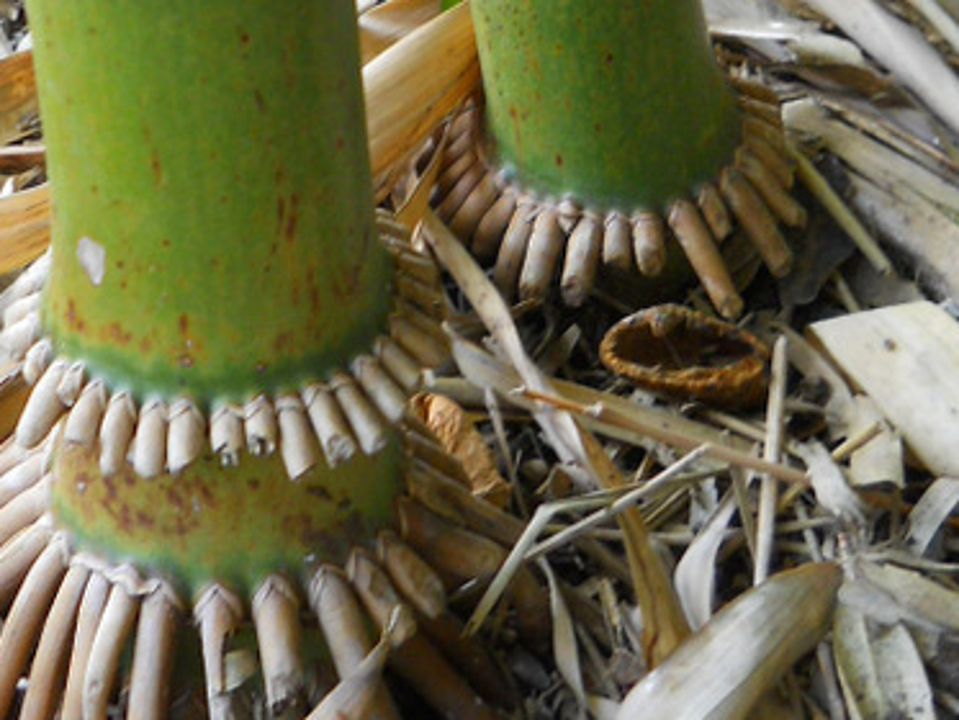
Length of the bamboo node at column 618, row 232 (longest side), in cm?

8 centimetres.

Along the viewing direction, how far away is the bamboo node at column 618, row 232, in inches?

30 inches.

